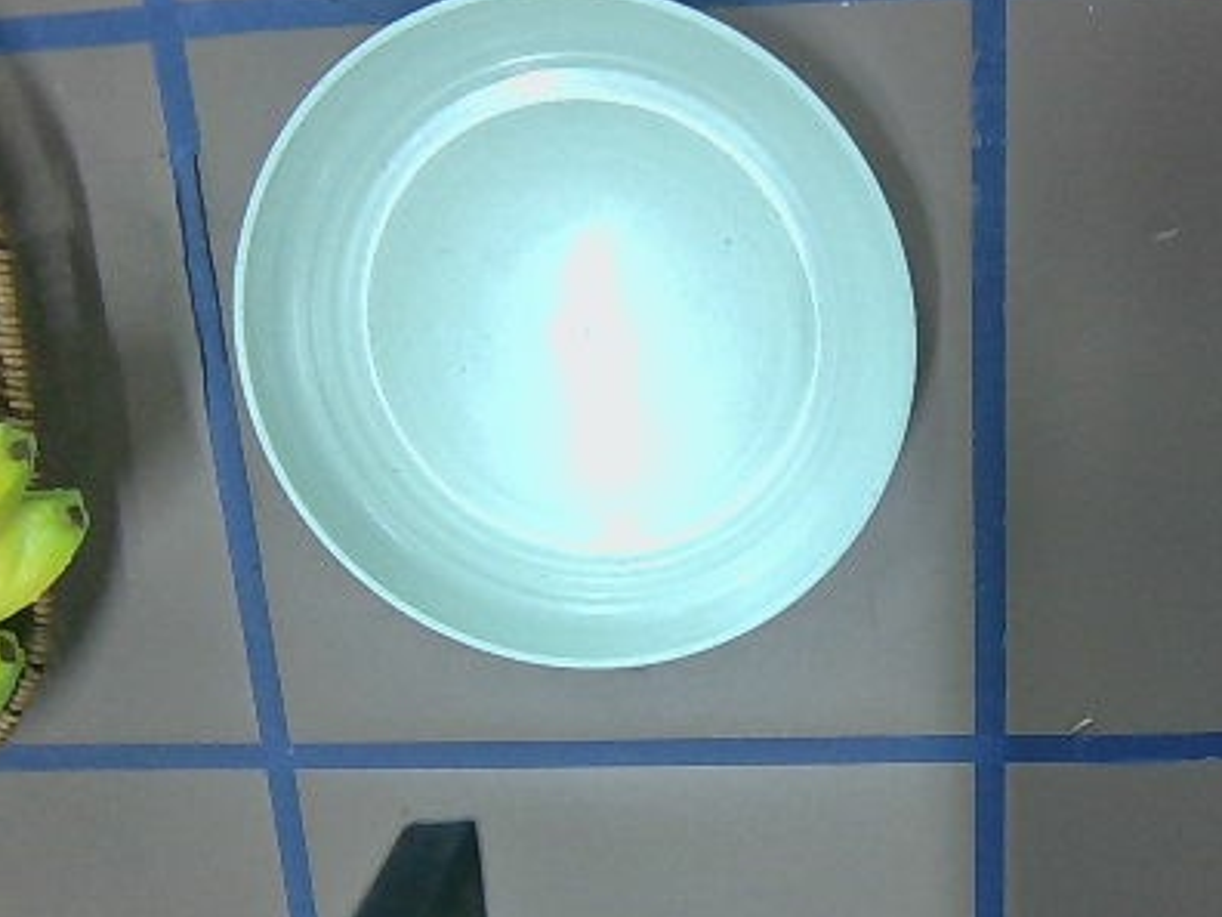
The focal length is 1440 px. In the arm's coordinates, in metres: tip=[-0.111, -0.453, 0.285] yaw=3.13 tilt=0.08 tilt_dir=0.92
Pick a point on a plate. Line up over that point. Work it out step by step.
Plate: pixel (578, 322)
Where the gripper would land: (916, 386)
Offset right in the image ~ -0.100 m
Offset up in the image ~ 0.017 m
Image right, in the arm's axes = (cos(yaw), sin(yaw)) = (cos(3.13), sin(3.13)) = (-1.000, 0.012)
Image up, in the arm's axes = (-sin(yaw), cos(yaw)) = (-0.012, -1.000)
Move = offset right * image right + offset up * image up = -0.100 * (-1.000, 0.012) + 0.017 * (-0.012, -1.000) = (0.100, -0.018) m
New position = tip + move = (-0.111, -0.453) + (0.100, -0.018) = (-0.011, -0.471) m
Length of the move = sqrt(0.100**2 + (-0.018)**2) = 0.102 m
Lined up already (within 0.02 m)? 0.102 >= 0.02, so no
